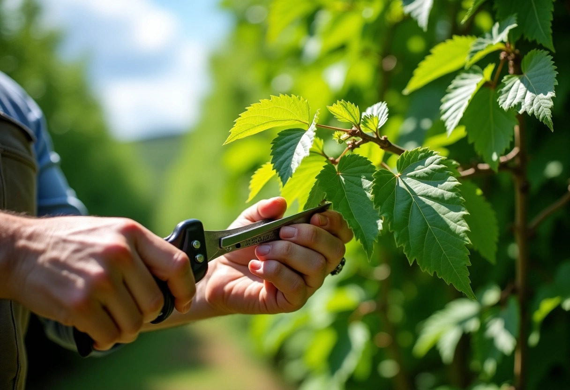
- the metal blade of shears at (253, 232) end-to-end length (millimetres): 97
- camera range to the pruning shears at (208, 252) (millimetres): 519
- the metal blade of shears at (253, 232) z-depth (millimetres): 527
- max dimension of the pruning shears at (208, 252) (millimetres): 207
